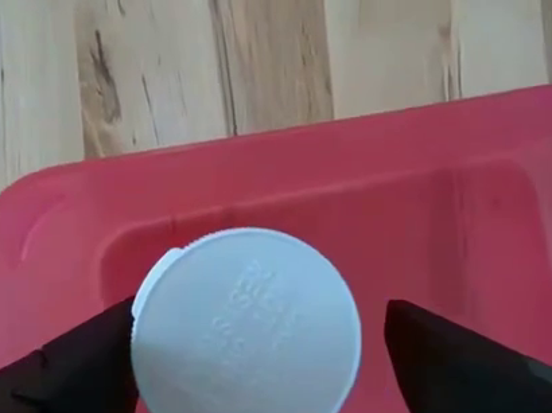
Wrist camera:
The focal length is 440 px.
Operator: Suppose the image is cut in two down the middle and only the left piece is saved. Is the white cap at pixel column 139, row 316 in the saved piece?
(1) yes
(2) no
Robot: 1
Operator: If the hand sits mid-frame, which side of it, left or right, has more room to spare because of the white cap at pixel column 139, row 316?
(1) left
(2) right
Robot: 2
